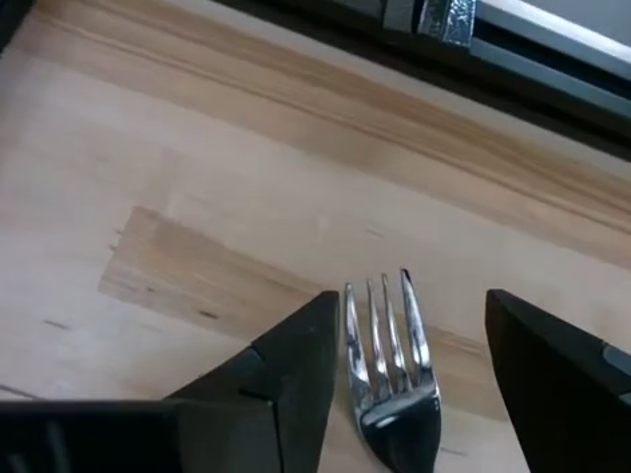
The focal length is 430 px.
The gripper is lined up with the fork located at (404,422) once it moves 0.1 inches left and 1.2 inches down.
